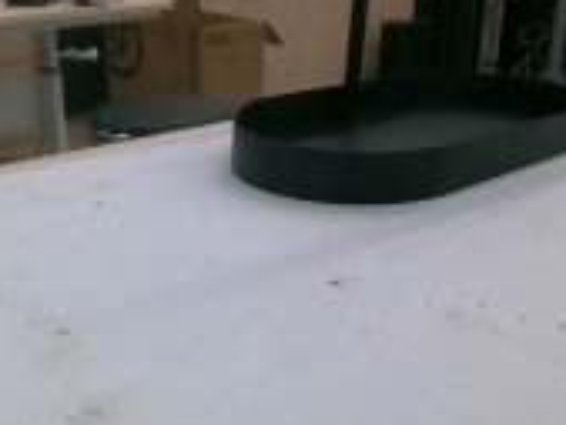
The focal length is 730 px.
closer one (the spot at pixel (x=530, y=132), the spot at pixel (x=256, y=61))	the spot at pixel (x=530, y=132)
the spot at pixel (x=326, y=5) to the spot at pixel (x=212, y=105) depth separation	1592 millimeters
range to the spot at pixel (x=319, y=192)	406 millimeters
